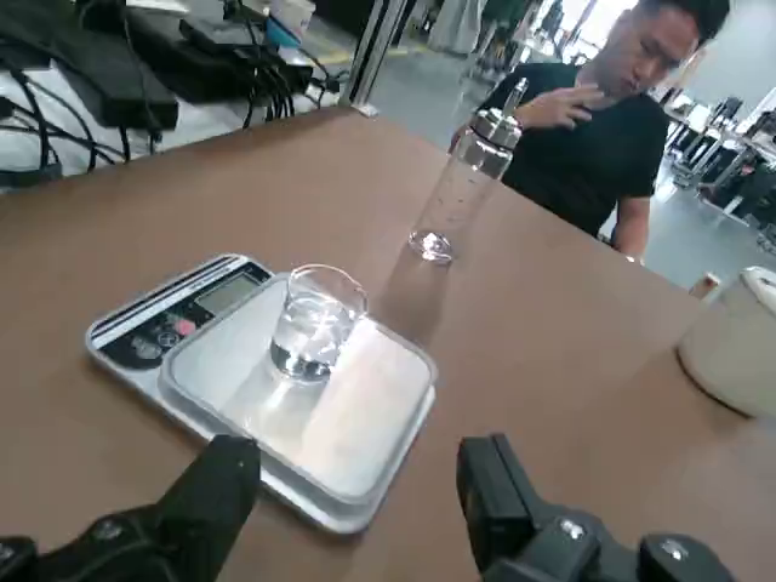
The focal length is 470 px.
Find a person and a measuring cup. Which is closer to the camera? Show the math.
Person: at (600, 121), depth ≈ 117.1 cm
Measuring cup: at (313, 323), depth ≈ 27.6 cm
Comparison: 27.6 < 117.1
Closer: measuring cup
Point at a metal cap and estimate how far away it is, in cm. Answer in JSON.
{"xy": [496, 127], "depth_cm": 46.2}
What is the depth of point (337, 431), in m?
0.287
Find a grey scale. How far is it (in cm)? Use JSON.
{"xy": [273, 378], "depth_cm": 29.8}
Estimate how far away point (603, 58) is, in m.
1.050
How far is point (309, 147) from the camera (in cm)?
64.5
